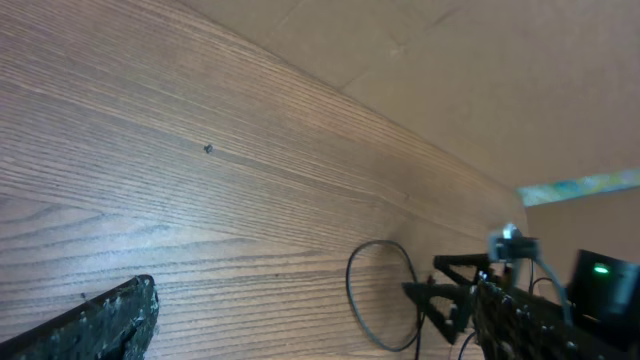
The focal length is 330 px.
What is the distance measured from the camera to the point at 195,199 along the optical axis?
0.332m

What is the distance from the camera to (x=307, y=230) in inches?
16.31

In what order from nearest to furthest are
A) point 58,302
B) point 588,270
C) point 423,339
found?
point 58,302, point 588,270, point 423,339

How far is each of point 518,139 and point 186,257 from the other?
64.4 cm

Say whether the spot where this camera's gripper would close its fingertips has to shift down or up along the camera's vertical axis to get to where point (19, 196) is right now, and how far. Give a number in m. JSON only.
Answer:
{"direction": "up", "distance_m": 0.022}

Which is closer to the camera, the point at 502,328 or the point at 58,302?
the point at 502,328

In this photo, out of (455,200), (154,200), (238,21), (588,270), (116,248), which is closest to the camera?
(116,248)

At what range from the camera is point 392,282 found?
49.3cm

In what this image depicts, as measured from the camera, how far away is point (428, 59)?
1.493 feet

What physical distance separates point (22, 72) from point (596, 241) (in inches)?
43.37

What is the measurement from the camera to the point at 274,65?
44.7 centimetres

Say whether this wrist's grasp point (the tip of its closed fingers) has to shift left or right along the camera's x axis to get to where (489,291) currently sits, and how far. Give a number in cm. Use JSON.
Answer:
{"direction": "right", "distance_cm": 4.7}

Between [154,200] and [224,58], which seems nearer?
[154,200]

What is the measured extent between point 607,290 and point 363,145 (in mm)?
344

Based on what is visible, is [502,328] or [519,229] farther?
[519,229]

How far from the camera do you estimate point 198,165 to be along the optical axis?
1.126 feet

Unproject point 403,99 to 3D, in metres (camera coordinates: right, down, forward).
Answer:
(0.137, -0.135, 0.541)

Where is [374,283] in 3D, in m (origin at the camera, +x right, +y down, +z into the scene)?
(0.077, 0.148, 0.468)

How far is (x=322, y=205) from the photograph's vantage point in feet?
1.446

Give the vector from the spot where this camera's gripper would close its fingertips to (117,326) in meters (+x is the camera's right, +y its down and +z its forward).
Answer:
(-0.048, 0.001, -0.018)

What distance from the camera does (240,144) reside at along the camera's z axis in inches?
15.04

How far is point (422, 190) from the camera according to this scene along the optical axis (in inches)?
23.99

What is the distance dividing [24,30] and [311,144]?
0.309 m

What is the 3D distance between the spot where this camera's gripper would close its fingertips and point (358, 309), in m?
0.372

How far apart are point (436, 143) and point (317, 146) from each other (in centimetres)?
32.3

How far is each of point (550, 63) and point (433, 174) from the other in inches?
10.53

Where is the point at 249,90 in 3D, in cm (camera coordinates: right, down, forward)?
(-9.0, -11.4, 41.0)
